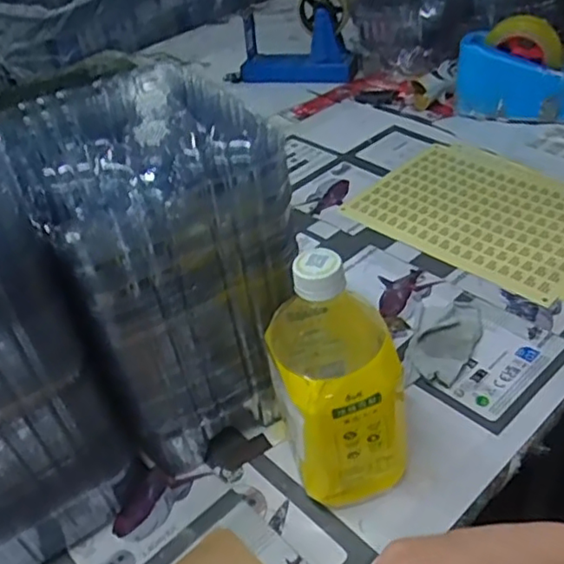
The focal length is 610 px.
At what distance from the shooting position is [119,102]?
50.6 cm

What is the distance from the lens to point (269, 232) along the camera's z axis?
16.04 inches

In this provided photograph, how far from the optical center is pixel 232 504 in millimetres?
469

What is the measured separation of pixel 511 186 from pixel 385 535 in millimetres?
504

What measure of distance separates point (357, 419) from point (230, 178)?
0.17 meters

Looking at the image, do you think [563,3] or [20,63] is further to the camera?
[20,63]

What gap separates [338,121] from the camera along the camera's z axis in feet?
3.11

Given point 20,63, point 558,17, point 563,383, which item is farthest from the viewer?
point 20,63

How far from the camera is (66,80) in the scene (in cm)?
119.0

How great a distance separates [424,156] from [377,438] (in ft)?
1.74

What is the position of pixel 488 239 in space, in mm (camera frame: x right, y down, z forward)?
(237, -49, 692)

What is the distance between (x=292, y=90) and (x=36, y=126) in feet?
2.05

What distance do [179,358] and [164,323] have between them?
3.5 centimetres

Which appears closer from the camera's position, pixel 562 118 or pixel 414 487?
pixel 414 487

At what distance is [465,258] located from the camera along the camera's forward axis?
2.203 feet

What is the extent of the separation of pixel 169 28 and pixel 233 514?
1.22 meters

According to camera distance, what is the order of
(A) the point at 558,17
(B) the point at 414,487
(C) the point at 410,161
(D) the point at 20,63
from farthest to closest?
(D) the point at 20,63
(A) the point at 558,17
(C) the point at 410,161
(B) the point at 414,487

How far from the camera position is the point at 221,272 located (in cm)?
40.1

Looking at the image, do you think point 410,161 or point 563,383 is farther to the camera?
point 410,161

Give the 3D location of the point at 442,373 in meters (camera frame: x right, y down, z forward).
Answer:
(0.144, 0.082, 0.538)

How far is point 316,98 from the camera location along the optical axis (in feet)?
3.32

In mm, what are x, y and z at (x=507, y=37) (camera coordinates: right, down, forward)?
(315, -341, 853)

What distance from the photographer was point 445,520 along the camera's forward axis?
0.44 m
